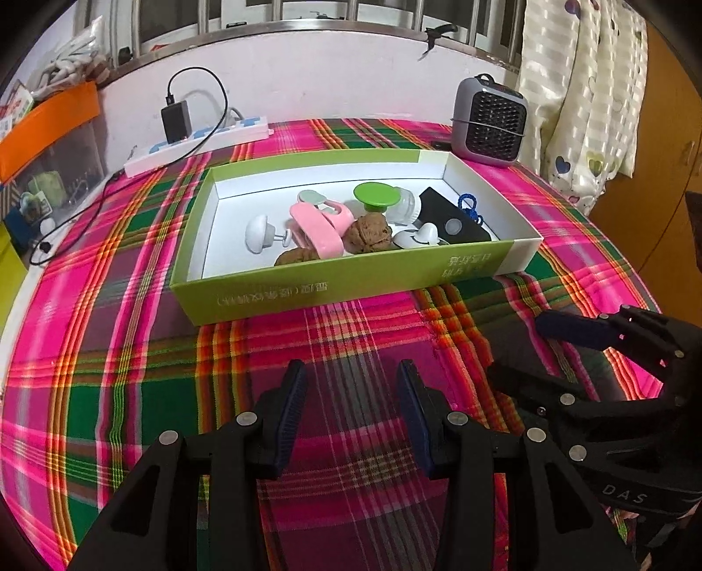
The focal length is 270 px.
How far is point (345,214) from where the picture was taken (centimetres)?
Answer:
Estimated at 17.5 cm.
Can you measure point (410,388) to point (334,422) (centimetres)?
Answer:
Straight line: 4.1 cm.
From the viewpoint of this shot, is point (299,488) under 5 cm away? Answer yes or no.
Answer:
No.
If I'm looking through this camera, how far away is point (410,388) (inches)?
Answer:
Somewhere near 3.8 in.
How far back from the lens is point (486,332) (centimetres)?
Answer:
About 14.7 cm.
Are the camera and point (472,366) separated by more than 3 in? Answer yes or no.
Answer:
Yes.
